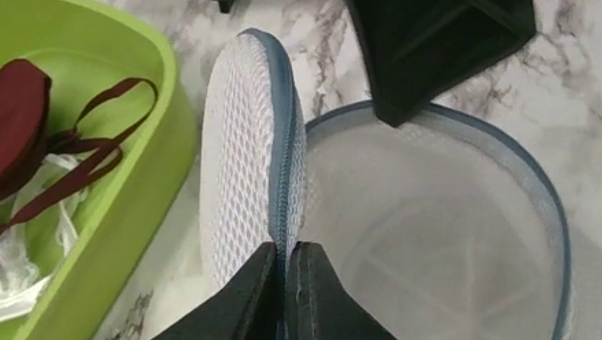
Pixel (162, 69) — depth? roughly 16.8 inches
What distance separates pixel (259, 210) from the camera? roughly 5.9 inches
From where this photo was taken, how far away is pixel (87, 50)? roughly 20.0 inches
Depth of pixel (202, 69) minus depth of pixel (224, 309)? roughly 15.5 inches
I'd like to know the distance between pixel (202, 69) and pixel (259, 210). roughly 14.2 inches
